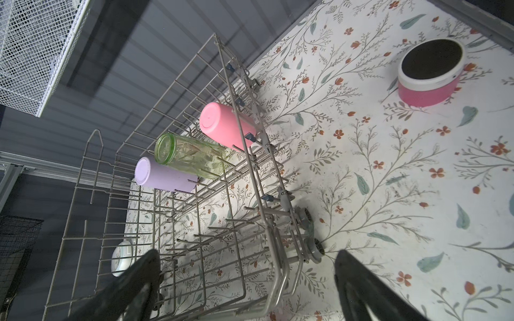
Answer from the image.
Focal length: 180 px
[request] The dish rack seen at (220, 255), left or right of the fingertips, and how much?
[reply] Close to 6 cm to the left.
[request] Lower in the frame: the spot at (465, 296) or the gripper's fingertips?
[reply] In the frame, the spot at (465, 296) appears lower than the gripper's fingertips.
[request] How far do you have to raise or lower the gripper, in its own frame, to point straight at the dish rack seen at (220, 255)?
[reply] The gripper should go 29 cm down.
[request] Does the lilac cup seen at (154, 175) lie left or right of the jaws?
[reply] Left for the lilac cup seen at (154, 175).
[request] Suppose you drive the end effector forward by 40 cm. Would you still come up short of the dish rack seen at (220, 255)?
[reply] No
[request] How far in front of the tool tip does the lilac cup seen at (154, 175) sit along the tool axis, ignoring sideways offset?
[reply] Estimated 28 cm.
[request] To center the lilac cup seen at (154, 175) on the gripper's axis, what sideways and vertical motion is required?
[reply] Go 20 cm to the left and 13 cm down.
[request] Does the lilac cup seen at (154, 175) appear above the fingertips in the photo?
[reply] Yes.
